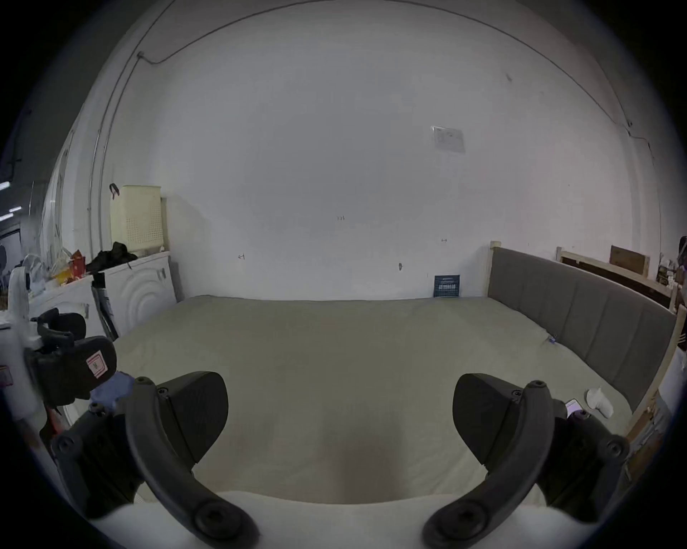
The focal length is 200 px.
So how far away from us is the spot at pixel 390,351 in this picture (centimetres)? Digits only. 64.7
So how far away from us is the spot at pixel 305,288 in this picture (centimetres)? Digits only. 119.8
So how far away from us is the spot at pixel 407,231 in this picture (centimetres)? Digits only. 109.7
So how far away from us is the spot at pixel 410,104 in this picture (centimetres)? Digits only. 90.3
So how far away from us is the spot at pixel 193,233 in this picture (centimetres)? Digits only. 115.6
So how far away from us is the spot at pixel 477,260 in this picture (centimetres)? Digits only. 110.7
